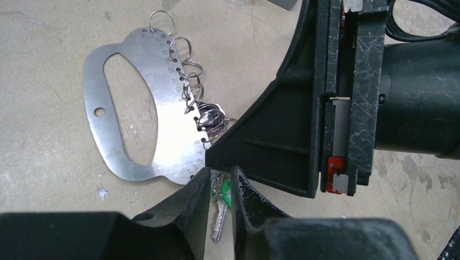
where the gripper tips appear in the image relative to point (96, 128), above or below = below
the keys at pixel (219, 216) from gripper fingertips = 2.2 in
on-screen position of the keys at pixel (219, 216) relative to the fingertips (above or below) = below
